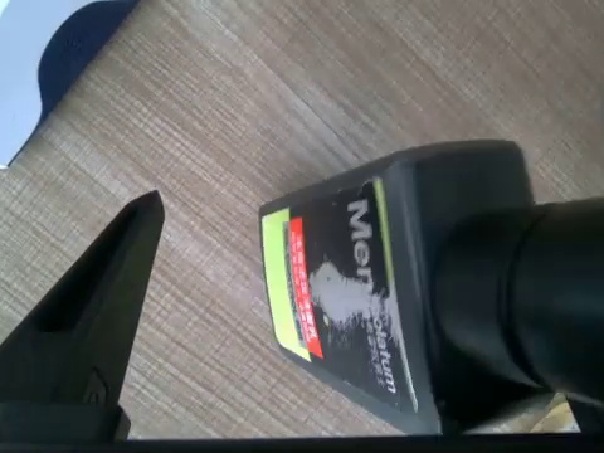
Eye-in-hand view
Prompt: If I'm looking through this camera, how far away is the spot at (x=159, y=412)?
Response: 7.1 in.

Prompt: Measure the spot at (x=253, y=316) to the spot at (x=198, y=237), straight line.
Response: 1.7 in.

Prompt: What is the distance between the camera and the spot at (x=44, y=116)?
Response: 6.0 in.

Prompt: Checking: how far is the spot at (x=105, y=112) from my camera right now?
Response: 6.5 in.

